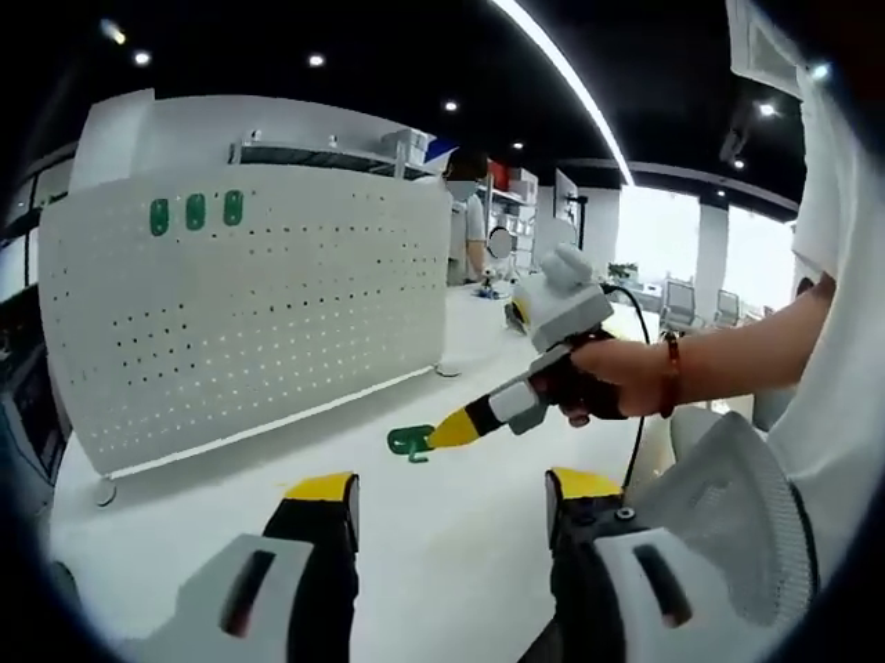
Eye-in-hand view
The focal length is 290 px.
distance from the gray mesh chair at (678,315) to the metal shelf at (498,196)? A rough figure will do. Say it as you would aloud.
Two hundred ninety-nine centimetres.
